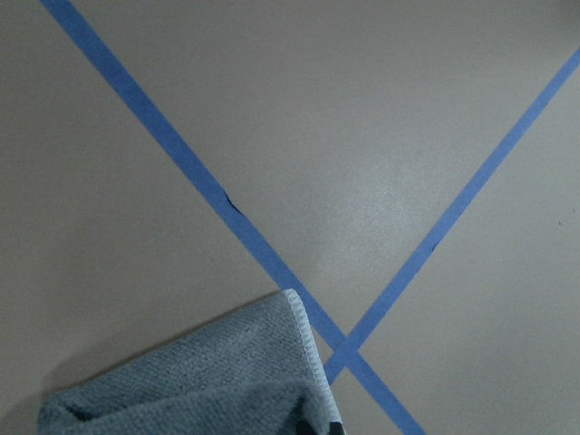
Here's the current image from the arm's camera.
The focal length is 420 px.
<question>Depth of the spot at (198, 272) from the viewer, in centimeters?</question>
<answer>19.7 centimeters</answer>
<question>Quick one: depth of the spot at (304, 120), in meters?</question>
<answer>0.228 meters</answer>
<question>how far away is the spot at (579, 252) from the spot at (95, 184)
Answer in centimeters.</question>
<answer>33.3 centimeters</answer>
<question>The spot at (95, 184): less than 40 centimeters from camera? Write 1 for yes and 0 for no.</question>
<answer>1</answer>
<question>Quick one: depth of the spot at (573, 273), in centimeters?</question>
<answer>31.1 centimeters</answer>
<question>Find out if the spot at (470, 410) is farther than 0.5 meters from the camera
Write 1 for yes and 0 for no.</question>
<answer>0</answer>
